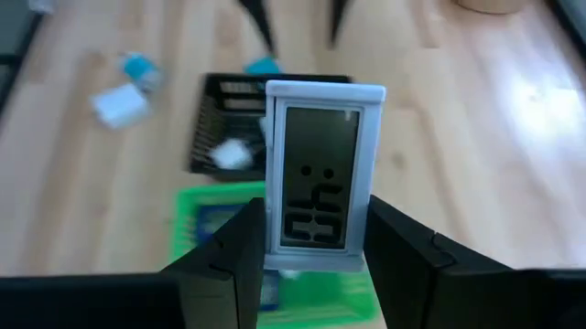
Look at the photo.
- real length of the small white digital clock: 5.9 centimetres
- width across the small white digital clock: 3.2 centimetres
